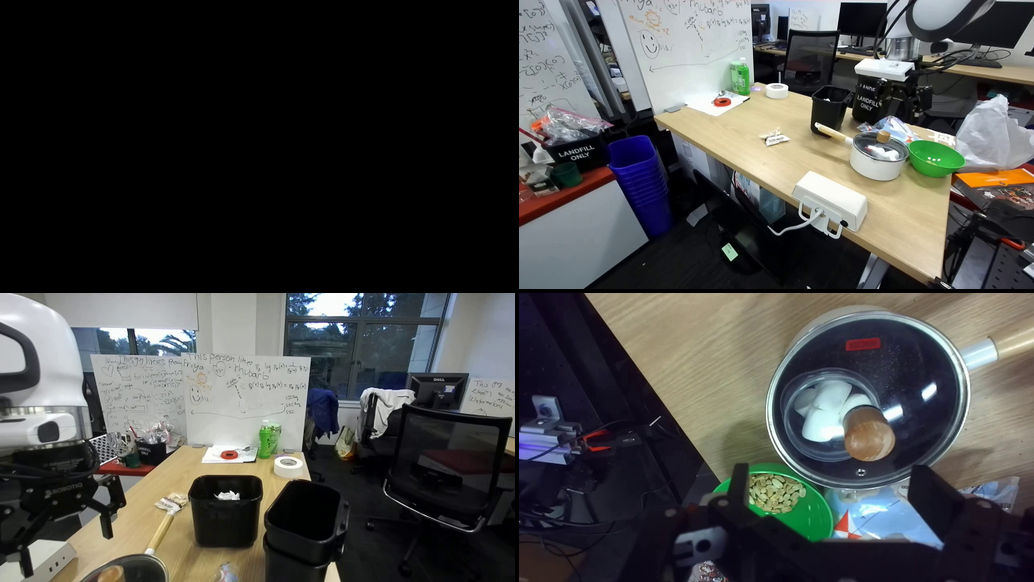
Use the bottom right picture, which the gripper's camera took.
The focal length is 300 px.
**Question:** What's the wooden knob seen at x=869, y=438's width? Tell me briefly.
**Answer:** 0.032 metres

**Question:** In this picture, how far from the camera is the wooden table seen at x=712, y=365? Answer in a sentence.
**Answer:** Its depth is about 0.337 metres.

